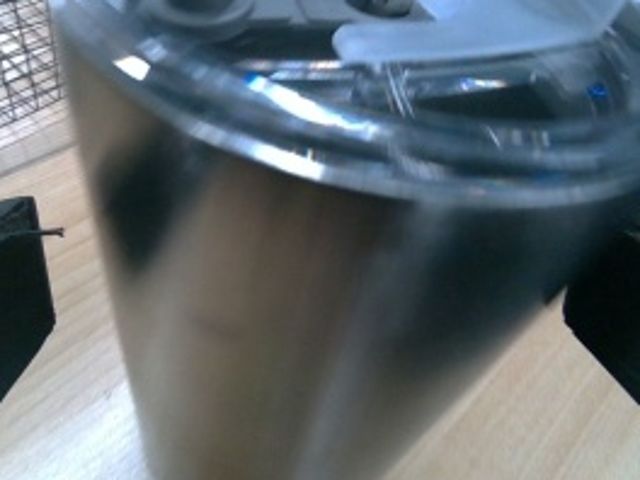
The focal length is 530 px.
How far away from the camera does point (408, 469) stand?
0.195 metres

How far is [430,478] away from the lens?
19.4cm

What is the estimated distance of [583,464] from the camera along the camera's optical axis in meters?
0.207

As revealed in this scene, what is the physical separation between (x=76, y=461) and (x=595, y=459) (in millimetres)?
189

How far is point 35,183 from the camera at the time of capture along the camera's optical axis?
0.243 m

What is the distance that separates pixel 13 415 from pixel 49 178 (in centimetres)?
11.7

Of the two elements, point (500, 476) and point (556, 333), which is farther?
point (556, 333)

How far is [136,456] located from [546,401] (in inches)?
6.29

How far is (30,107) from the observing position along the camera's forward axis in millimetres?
274

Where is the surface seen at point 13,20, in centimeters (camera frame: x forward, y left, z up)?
(32.0, 19.9, 14.3)

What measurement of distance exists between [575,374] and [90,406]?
195mm

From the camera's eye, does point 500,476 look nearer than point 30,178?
Yes

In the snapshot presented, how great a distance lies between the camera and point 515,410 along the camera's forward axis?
21.6 centimetres

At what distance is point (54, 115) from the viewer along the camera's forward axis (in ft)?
0.897

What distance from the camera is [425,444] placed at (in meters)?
0.201

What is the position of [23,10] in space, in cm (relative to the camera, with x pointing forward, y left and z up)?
(32.9, 19.8, 15.3)

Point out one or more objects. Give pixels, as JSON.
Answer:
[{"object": "clear lid", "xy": [391, 30]}, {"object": "tumbler", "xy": [343, 284]}]
